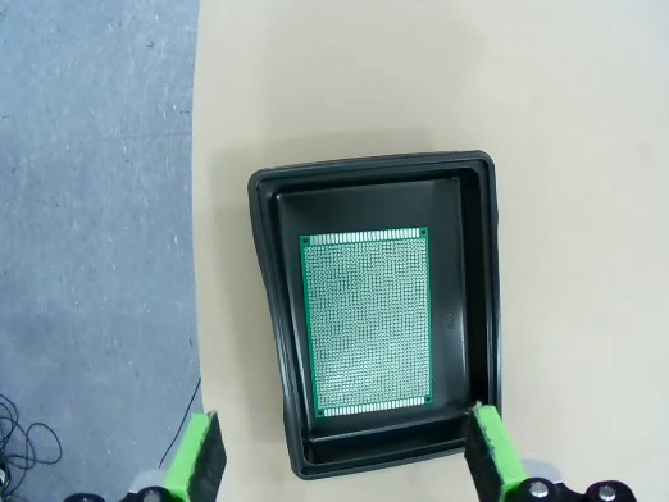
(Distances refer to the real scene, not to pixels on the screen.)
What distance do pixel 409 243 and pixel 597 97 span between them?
0.610 ft

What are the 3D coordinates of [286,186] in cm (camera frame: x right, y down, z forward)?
(-2.6, -3.5, 24.8)

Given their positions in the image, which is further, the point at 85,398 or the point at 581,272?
the point at 85,398

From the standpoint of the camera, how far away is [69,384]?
43.54 inches

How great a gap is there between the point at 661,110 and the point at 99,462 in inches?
58.18

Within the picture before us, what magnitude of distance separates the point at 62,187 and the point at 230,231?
101.8 centimetres

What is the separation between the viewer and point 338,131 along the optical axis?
273 mm

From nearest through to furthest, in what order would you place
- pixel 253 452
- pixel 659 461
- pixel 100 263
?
pixel 253 452 → pixel 659 461 → pixel 100 263

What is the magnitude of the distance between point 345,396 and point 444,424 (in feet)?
0.23

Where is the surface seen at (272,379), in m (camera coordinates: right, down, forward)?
(-0.040, 0.082, 0.285)

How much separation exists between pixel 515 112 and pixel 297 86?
0.474ft

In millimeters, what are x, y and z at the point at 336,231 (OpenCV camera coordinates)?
(1, -12, 275)

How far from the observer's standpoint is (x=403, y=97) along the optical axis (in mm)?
276

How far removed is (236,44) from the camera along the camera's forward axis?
0.26 metres

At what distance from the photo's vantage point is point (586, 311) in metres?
0.31

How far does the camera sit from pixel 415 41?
0.27m

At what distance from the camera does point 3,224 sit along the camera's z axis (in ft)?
3.39

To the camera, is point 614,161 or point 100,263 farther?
point 100,263

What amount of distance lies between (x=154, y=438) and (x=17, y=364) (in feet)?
1.52

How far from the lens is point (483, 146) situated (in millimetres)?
285

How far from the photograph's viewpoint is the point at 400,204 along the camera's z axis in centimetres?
27.7

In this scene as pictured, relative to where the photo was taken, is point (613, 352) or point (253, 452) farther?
point (613, 352)

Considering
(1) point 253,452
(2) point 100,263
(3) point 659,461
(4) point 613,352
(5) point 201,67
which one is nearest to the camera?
(5) point 201,67
